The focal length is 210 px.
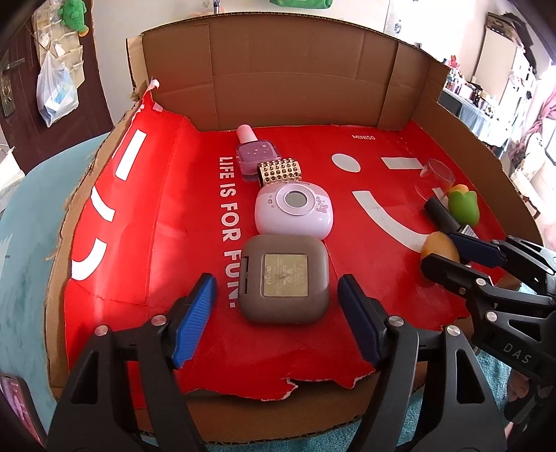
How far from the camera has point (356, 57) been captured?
0.579 feet

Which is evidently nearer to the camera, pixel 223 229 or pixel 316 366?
pixel 316 366

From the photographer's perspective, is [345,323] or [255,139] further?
[255,139]

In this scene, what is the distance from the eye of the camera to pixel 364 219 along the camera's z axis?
16.1 cm

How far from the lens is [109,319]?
0.079m

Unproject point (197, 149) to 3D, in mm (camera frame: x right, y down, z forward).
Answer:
(-81, -74, 201)

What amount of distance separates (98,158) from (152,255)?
71mm

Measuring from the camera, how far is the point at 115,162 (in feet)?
0.383

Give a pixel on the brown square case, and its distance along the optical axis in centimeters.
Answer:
[285,283], 10.6 centimeters

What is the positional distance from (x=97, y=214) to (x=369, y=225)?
0.625 ft

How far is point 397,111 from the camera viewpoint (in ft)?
0.788

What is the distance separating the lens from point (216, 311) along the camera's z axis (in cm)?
11.3

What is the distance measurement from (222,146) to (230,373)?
202 mm

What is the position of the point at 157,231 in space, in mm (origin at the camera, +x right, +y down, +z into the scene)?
(-77, 6, 124)

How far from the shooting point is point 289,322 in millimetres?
103

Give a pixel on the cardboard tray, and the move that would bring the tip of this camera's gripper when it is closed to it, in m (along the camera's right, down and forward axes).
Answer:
[285, 80], offset (0.010, -0.188, 0.066)

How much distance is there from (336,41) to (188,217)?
0.229m

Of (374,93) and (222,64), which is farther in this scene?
(374,93)

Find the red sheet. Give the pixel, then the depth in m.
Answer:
[167,216], 0.135 m

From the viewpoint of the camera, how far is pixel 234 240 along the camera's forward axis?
0.144m
